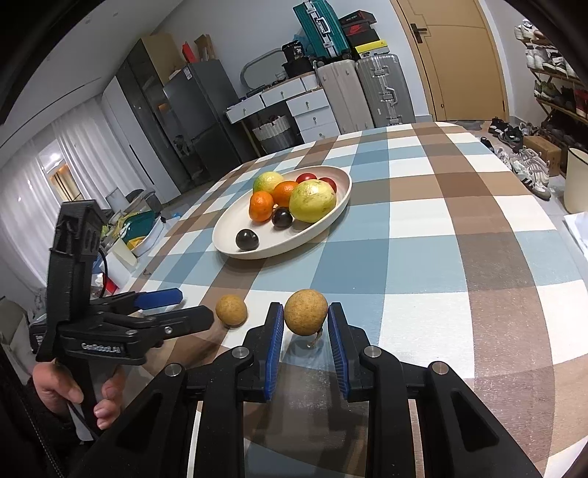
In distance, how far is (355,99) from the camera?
1434mm

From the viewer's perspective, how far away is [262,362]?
0.250ft

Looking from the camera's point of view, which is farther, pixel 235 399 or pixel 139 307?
pixel 139 307

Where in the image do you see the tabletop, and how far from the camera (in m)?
(423, 235), 0.189 m

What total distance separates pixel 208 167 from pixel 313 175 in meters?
2.469

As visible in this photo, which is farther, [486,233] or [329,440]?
[486,233]

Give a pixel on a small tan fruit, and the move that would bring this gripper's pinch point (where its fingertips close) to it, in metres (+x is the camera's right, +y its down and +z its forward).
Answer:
[306, 311], offset (0.000, -0.006, -0.012)

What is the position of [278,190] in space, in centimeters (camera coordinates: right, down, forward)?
(-3.5, -8.5, 29.1)

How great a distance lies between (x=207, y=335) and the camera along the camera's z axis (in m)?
0.195

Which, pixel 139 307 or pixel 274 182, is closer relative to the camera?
pixel 139 307

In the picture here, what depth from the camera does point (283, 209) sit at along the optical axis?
26.8 centimetres

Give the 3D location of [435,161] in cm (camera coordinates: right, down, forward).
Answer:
(19.9, -14.3, 28.1)

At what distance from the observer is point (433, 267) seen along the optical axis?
16.1cm

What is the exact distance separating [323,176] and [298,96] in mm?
1724

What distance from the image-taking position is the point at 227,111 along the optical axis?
5.764 ft

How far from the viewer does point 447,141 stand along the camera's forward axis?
0.320 metres

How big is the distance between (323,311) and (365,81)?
6.031ft

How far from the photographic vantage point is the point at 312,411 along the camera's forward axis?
0.117 metres

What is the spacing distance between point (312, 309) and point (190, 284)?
0.728ft
